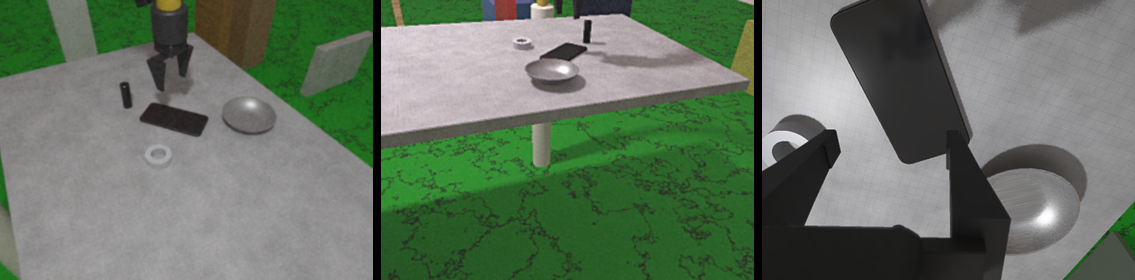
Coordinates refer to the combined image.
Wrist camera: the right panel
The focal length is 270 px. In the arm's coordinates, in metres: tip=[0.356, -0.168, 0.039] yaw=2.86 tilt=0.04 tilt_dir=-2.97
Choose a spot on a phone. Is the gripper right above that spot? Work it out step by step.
Phone: pixel (900, 72)
Spot straight below the gripper: (907, 83)
Error right in the image ≈ -0.005 m
Error up in the image ≈ 0.011 m
Image right, in the arm's axes = (cos(yaw), sin(yaw)) = (cos(2.86), sin(2.86)) = (-0.961, 0.278)
Image up, in the arm's axes = (-sin(yaw), cos(yaw)) = (-0.278, -0.961)
Move = error right × image right + error up × image up = -0.005 × (-0.961, 0.278) + 0.011 × (-0.278, -0.961) = (0.002, -0.012) m
Goal = tip + move = (0.356, -0.168) + (0.002, -0.012) = (0.358, -0.180) m
Distance to move = √(0.002² + (-0.012)²) = 0.012 m
Lined up (within 0.02 m)? 0.012 < 0.02, so yes
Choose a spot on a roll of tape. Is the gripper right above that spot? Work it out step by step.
Roll of tape: pixel (781, 133)
Spot straight below the gripper: (907, 83)
Error right in the image ≈ -0.118 m
Error up in the image ≈ -0.043 m
Image right, in the arm's axes = (cos(yaw), sin(yaw)) = (cos(2.86), sin(2.86)) = (-0.961, 0.278)
Image up, in the arm's axes = (-sin(yaw), cos(yaw)) = (-0.278, -0.961)
Move = error right × image right + error up × image up = -0.118 × (-0.961, 0.278) + (-0.043) × (-0.278, -0.961) = (0.125, 0.009) m
Goal = tip + move = (0.356, -0.168) + (0.125, 0.009) = (0.481, -0.159) m
Distance to move = √(0.125² + 0.009²) = 0.125 m
Lined up (within 0.02 m)? 0.125 ≥ 0.02, so no
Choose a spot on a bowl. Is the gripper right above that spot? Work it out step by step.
Bowl: pixel (1035, 208)
Spot straight below the gripper: (907, 83)
Error right in the image ≈ 0.141 m
Error up in the image ≈ -0.155 m
Image right, in the arm's axes = (cos(yaw), sin(yaw)) = (cos(2.86), sin(2.86)) = (-0.961, 0.278)
Image up, in the arm's axes = (-sin(yaw), cos(yaw)) = (-0.278, -0.961)
Move = error right × image right + error up × image up = 0.141 × (-0.961, 0.278) + (-0.155) × (-0.278, -0.961) = (-0.092, 0.188) m
Goal = tip + move = (0.356, -0.168) + (-0.092, 0.188) = (0.264, 0.020) m
Distance to move = √((-0.092)² + 0.188²) = 0.209 m
Lined up (within 0.02 m)? 0.209 ≥ 0.02, so no
